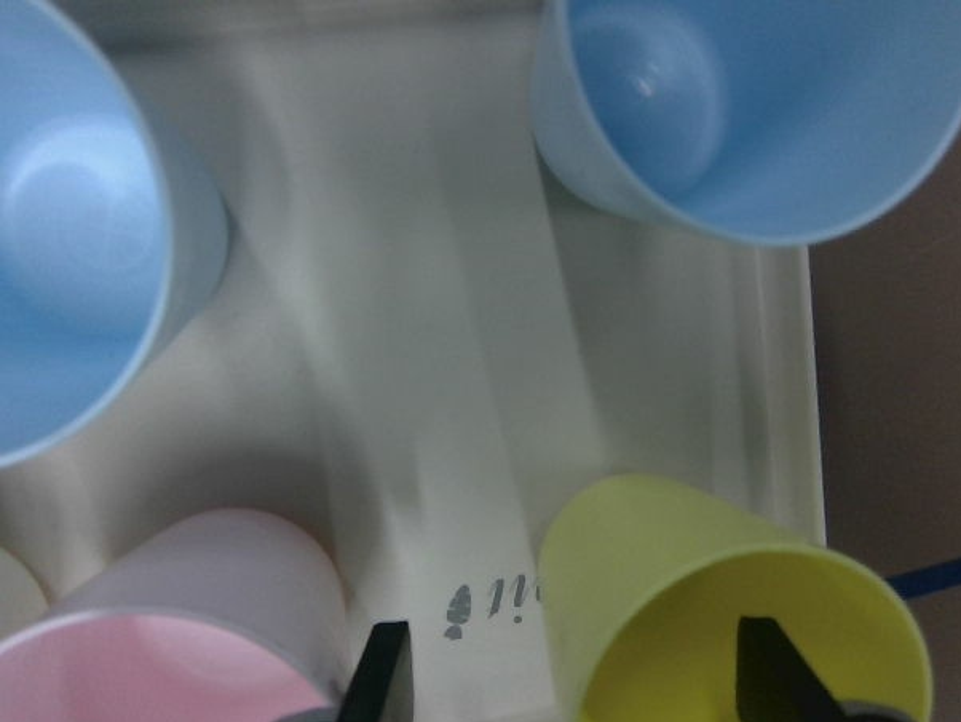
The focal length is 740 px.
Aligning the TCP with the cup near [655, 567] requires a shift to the right.
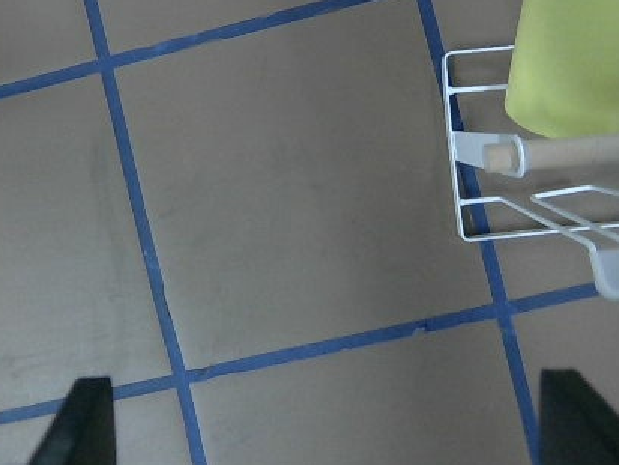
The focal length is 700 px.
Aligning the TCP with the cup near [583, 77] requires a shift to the right.
